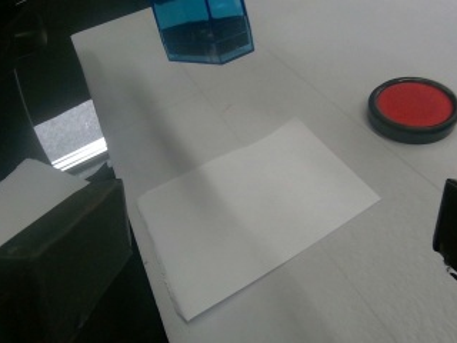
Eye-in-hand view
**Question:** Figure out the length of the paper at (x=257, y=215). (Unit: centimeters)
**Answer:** 15.2

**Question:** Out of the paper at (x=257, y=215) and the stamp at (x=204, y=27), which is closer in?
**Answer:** stamp

